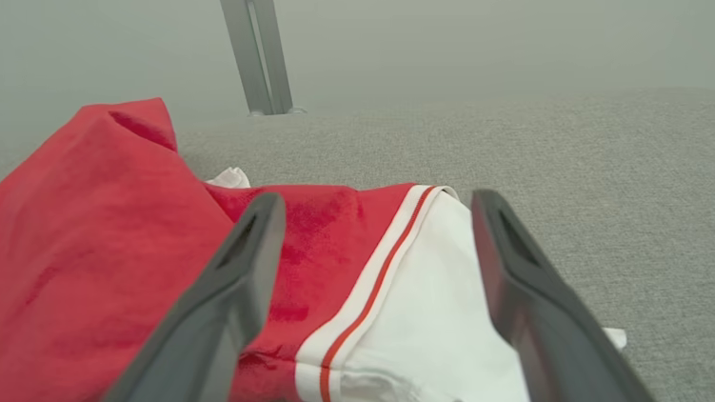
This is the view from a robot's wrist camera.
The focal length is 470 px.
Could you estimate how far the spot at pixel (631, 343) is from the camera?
225 mm
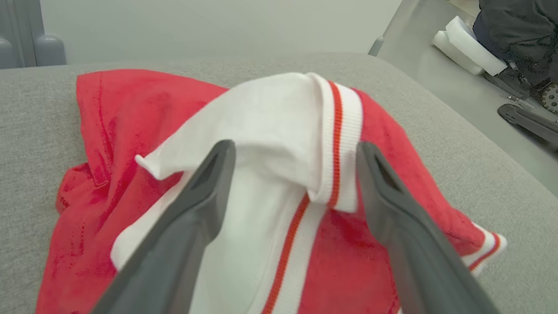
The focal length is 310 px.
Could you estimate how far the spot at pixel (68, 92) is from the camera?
263 mm
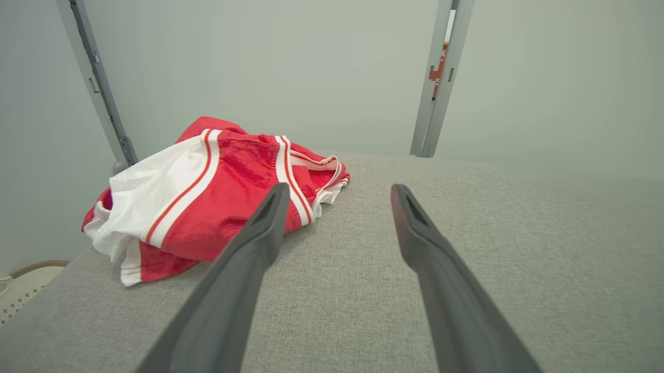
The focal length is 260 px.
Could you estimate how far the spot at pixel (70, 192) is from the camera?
558 mm
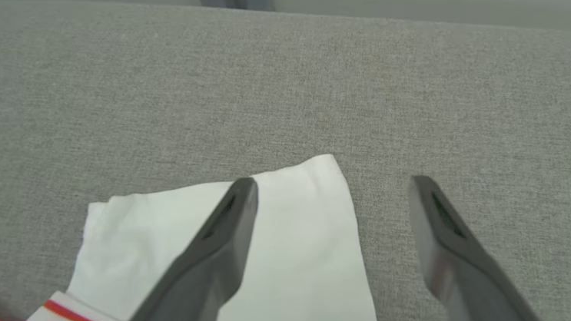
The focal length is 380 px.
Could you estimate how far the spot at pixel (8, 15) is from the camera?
274 mm
